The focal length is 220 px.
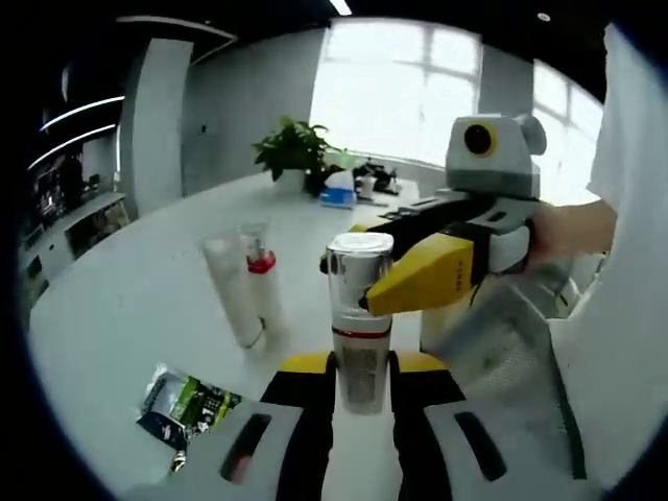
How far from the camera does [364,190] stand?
106.6 centimetres

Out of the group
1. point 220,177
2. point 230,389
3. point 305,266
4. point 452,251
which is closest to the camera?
point 452,251

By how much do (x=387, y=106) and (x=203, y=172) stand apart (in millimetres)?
2594

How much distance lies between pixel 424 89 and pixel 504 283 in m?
2.257

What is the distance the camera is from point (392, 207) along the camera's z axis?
3.116ft

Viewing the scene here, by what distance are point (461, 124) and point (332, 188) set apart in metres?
0.744

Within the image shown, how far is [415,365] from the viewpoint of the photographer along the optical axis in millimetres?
93

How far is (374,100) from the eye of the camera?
70.99 inches

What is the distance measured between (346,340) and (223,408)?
0.228 m

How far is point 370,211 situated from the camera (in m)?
0.862

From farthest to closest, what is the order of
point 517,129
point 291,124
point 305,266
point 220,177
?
point 220,177
point 291,124
point 305,266
point 517,129

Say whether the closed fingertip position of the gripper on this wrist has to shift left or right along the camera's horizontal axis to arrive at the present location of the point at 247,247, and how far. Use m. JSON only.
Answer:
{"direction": "left", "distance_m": 0.120}

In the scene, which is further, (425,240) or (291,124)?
(291,124)

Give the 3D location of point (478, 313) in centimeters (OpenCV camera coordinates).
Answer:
(15.5, 7.2, 24.3)

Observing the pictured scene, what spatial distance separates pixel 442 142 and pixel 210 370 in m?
2.366

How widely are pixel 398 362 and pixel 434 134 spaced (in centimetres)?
230.9

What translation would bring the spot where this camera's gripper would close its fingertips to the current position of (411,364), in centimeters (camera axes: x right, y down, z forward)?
(2.9, 0.1, -3.0)

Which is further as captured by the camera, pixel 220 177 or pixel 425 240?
pixel 220 177

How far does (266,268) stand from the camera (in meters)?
0.245

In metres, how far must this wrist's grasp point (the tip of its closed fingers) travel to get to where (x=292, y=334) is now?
0.220

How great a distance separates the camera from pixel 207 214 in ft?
2.291

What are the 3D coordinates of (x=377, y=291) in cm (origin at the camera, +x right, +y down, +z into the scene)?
(0.8, 1.2, 7.8)

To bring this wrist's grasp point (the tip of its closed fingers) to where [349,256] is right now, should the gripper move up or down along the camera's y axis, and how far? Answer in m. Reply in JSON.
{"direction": "up", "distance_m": 0.051}

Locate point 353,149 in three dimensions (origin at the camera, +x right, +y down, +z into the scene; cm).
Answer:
(-3.0, -110.9, 209.5)

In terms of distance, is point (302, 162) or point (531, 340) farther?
point (302, 162)

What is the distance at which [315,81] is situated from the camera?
1769mm

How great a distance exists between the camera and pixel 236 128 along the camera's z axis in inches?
82.67
